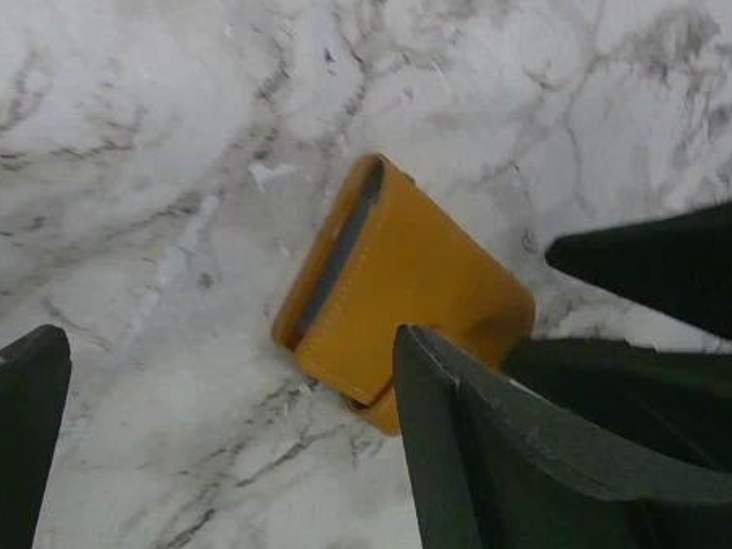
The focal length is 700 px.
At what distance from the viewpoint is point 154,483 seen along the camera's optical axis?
0.208m

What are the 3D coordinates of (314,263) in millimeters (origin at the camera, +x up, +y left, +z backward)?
(4, 18, -232)

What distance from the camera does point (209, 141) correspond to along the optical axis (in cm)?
20.4

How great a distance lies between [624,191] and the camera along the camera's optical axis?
14.73 inches

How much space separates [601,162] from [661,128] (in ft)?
0.199

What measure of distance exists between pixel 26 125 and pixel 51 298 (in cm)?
4.6

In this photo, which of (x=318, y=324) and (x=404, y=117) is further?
(x=404, y=117)

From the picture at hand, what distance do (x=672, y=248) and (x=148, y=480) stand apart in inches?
7.43

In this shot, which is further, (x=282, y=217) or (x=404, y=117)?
(x=404, y=117)

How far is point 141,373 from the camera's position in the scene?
0.654ft

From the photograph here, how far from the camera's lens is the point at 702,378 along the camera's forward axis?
202 mm

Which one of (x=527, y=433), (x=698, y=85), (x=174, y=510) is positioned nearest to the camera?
(x=527, y=433)

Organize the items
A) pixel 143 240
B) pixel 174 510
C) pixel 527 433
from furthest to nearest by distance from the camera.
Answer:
pixel 174 510 → pixel 143 240 → pixel 527 433

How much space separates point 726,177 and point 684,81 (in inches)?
3.26

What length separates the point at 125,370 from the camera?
0.642 feet

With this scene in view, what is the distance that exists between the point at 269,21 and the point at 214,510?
0.513ft

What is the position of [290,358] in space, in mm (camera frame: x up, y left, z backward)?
(-28, 26, -238)

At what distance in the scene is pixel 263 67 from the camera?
0.213 metres

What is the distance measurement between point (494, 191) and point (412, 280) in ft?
0.264

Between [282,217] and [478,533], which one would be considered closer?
[478,533]

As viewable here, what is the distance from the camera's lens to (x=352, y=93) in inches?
9.43

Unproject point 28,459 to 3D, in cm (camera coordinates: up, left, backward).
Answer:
(-3.2, 5.8, -11.4)

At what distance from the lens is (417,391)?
0.130 metres
